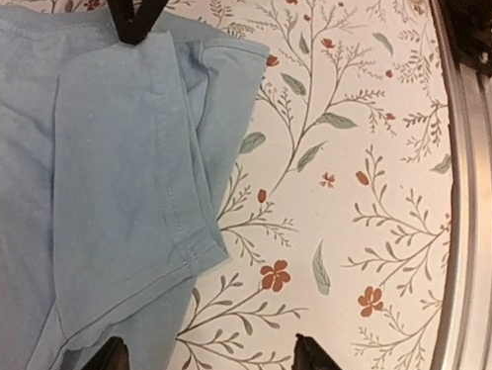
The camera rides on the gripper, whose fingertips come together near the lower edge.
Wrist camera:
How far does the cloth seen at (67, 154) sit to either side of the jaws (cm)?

9.0 left

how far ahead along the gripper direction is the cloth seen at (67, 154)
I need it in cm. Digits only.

12.2

